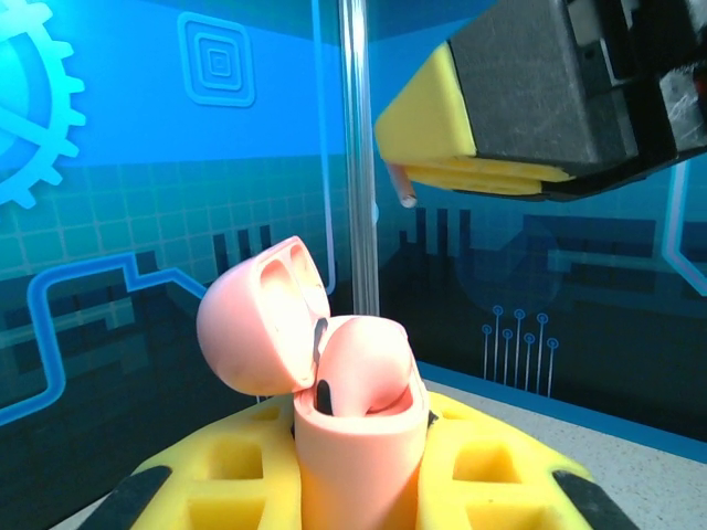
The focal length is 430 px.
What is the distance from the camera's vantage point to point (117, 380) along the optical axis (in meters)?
0.537

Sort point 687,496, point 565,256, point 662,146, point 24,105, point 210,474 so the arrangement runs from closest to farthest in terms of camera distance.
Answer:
point 210,474 → point 662,146 → point 24,105 → point 687,496 → point 565,256

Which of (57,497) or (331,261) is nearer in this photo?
(57,497)

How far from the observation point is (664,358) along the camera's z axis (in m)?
0.591

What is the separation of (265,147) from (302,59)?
0.562 ft

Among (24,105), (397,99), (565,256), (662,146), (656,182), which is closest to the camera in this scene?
(662,146)

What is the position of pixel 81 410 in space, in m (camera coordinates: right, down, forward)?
(-0.325, 0.174, 0.508)

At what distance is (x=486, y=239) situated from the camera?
71.8 centimetres

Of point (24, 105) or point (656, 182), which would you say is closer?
point (24, 105)

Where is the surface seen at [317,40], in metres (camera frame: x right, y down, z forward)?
(-0.062, -0.387, 0.738)

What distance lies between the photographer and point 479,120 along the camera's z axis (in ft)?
0.408

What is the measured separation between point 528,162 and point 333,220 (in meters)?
0.699

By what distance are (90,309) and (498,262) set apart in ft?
1.947

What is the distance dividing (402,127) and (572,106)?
0.051m

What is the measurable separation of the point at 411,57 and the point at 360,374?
2.530 feet

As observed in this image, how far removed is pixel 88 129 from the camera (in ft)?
1.595

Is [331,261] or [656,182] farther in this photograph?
[331,261]

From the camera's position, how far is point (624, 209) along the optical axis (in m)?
0.584

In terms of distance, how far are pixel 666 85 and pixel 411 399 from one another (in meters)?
0.111

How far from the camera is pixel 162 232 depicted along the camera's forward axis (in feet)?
1.856

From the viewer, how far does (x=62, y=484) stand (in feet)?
1.638

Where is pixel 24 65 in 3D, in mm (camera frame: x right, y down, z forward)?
(-336, -203, 436)

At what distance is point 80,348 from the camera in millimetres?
500
